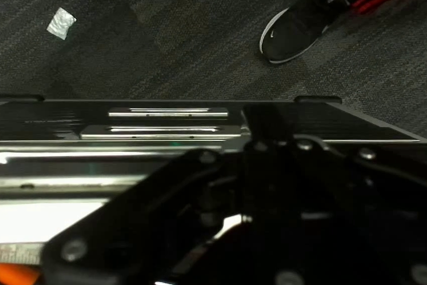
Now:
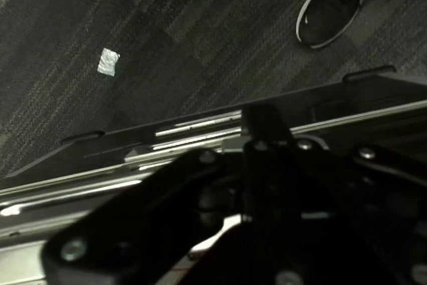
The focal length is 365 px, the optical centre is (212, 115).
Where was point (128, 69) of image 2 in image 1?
[82, 36]
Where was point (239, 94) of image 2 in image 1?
[190, 90]
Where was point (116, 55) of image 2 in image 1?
[72, 18]
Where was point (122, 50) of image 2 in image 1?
[80, 15]
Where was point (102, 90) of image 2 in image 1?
[48, 52]
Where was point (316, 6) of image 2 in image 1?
[283, 24]
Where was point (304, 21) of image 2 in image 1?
[269, 35]
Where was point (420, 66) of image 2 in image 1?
[356, 103]
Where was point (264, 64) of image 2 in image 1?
[222, 66]
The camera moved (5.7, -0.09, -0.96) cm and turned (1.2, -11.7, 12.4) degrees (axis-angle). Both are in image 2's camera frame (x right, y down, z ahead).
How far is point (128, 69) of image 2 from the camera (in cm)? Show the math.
Same point in image 1: (82, 36)
Lens distortion: small
Without the rotation = (82, 36) rotated by (-1.2, 11.7, -12.4) degrees = (149, 68)
Shift in x = 149 - 128 = 21 px
Pixels from centre = 149 - 212 = -63 px
Depth = (focal length * move right - pixels from centre * move ahead) / shift = (365 * 5.7 - (-63) * (-0.96)) / 21 = (2080.5 - 60.48) / 21 = 2020.02 / 21 = 96.2 cm
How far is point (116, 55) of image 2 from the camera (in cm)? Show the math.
Same point in image 1: (72, 18)
Lens distortion: small
Without the rotation = (72, 18) rotated by (-1.2, 11.7, -12.4) degrees = (137, 54)
Shift in x = 137 - 116 = 21 px
Pixels from centre = 137 - 212 = -75 px
Depth = (focal length * move right - pixels from centre * move ahead) / shift = (365 * 5.7 - (-75) * (-0.96)) / 21 = (2080.5 - 72) / 21 = 2008.5 / 21 = 95.6 cm
